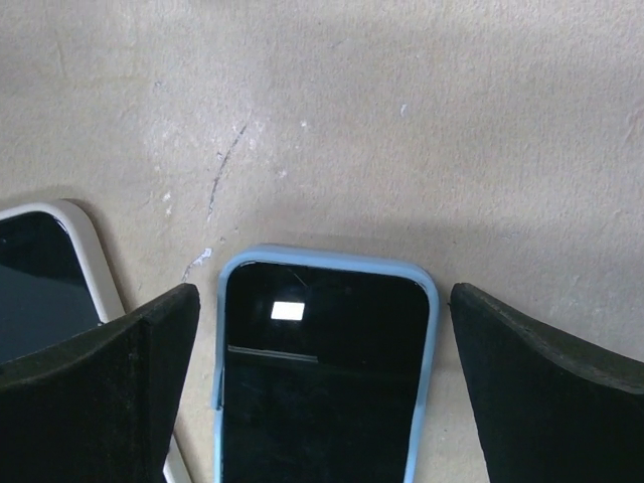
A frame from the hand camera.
<question>Were the photo reflected across its horizontal midline, where would the white case seen at (5, 287) end up, right or left?</question>
<answer>left</answer>
<question>Moving sideways, through which edge could the white case seen at (5, 287) leave the frame only after the longer trip: left or right?</question>
<answer>right</answer>
